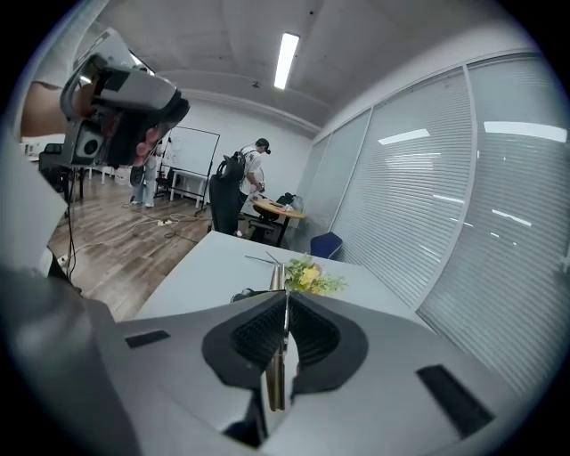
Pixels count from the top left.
The scene depth at pixel column 217, row 263 is 42.9 centimetres.
Looking at pixel column 324, row 193 and pixel column 206, row 147, the one further back is pixel column 206, row 147.
The distance from the camera to pixel column 176, row 273 is 30.6 centimetres.
In terms of distance to the camera, between pixel column 297, row 106 and pixel column 182, row 273 the larger belongs to pixel column 297, row 106.
The direct distance between pixel column 324, row 193 and pixel column 176, row 273 works out to 190.3 centimetres.
From the lens, pixel column 394, row 216 is about 75.9 centimetres away.
